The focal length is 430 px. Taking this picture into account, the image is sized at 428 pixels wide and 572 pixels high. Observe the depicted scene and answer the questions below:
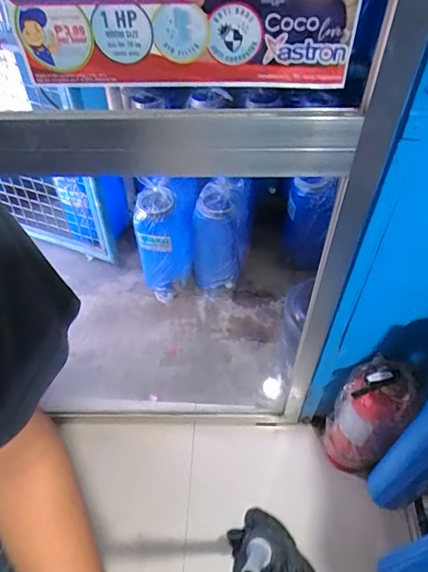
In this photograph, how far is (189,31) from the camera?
1.606ft

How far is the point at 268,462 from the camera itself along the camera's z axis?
4.169 feet

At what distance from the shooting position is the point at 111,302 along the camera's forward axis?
164.3cm

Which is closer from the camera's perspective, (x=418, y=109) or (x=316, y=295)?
(x=418, y=109)

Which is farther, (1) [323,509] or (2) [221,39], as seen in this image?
(1) [323,509]

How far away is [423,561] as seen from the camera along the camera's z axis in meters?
0.781

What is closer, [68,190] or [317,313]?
[317,313]

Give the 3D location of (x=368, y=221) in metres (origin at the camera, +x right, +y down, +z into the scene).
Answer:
(0.280, -0.116, 0.786)

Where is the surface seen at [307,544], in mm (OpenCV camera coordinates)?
(249, 683, 1151)

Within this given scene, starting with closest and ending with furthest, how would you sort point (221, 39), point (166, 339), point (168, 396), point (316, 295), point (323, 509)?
point (221, 39)
point (316, 295)
point (323, 509)
point (168, 396)
point (166, 339)

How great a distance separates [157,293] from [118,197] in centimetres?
40.8

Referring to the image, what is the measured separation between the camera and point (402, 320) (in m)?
0.936

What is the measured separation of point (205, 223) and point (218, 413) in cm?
60.6

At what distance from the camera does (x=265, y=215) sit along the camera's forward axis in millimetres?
1561

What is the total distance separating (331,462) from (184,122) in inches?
41.18

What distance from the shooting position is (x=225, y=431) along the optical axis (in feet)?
4.260

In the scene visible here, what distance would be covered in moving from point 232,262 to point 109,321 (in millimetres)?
501

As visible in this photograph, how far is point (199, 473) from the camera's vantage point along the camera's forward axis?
1.272 metres

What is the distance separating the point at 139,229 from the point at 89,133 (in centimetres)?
85.1

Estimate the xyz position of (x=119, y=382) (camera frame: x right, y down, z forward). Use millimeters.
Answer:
(-315, 322, 1447)

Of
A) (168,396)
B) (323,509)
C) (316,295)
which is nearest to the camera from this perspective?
(316,295)

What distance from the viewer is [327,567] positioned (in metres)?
1.110

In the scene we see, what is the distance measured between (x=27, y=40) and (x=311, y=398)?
100.4cm
